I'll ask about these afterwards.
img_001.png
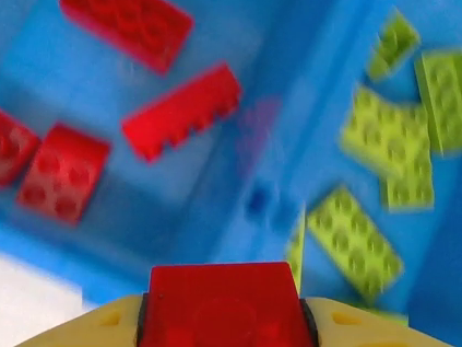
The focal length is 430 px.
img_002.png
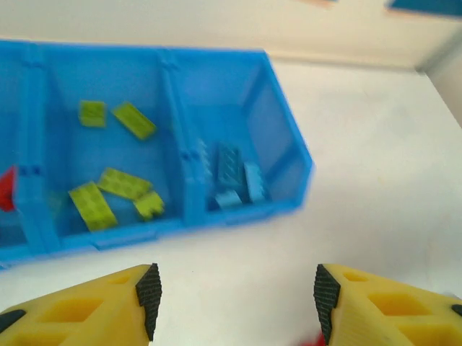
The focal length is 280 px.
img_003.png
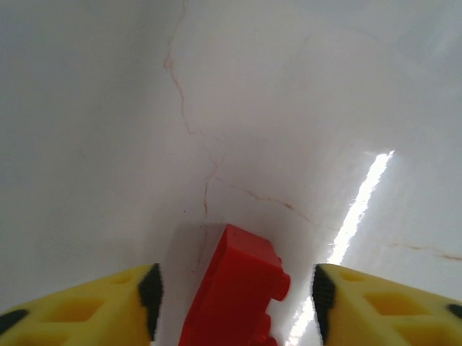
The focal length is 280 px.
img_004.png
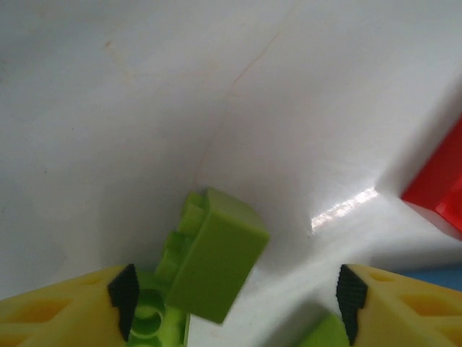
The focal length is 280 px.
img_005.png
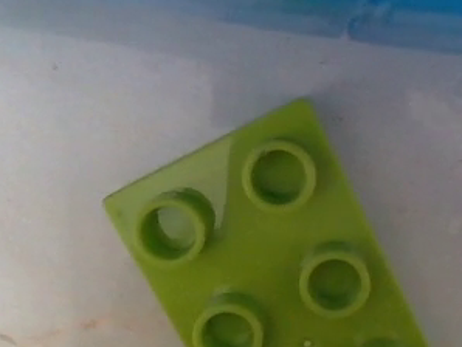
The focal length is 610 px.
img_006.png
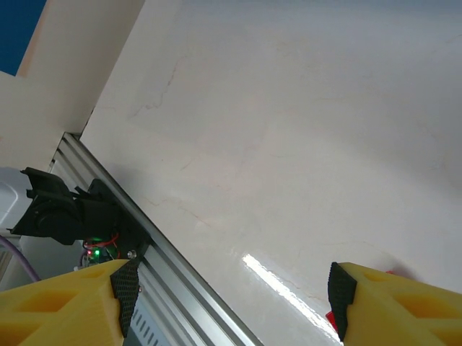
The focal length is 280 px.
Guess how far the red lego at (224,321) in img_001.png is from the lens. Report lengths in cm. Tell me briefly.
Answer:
Roughly 7.0 centimeters.
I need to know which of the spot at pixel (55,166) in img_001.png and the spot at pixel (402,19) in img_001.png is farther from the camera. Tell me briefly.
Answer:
The spot at pixel (402,19) in img_001.png is more distant.
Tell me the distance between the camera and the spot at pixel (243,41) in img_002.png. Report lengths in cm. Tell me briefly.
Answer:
58.1 centimeters or so.
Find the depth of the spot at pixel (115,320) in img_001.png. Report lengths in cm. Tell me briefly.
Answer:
Depth: 8.2 centimeters.
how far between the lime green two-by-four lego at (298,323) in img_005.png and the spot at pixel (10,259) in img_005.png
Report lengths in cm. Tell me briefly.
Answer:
Just about 4.5 centimeters.
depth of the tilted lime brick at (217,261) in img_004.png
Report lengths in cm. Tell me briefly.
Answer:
I'd estimate 7.9 centimeters.
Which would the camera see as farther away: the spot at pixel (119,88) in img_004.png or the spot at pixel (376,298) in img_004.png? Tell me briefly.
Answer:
My answer is the spot at pixel (119,88) in img_004.png.
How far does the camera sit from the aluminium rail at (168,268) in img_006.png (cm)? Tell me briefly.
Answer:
It's 38.6 centimeters away.
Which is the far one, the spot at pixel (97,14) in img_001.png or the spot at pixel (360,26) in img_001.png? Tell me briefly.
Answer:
My answer is the spot at pixel (97,14) in img_001.png.
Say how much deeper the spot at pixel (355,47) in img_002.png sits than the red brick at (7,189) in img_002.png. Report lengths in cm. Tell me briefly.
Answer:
It's 34.9 centimeters farther away.
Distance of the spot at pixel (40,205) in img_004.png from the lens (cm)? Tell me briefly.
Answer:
Roughly 10.0 centimeters from the viewpoint.
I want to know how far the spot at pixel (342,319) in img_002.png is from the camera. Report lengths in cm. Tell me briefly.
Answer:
It's roughly 7.2 centimeters from the lens.
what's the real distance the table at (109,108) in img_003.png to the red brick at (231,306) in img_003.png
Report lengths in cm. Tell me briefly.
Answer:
8.8 centimeters
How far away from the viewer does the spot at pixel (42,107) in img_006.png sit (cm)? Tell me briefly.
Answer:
60.5 centimeters.
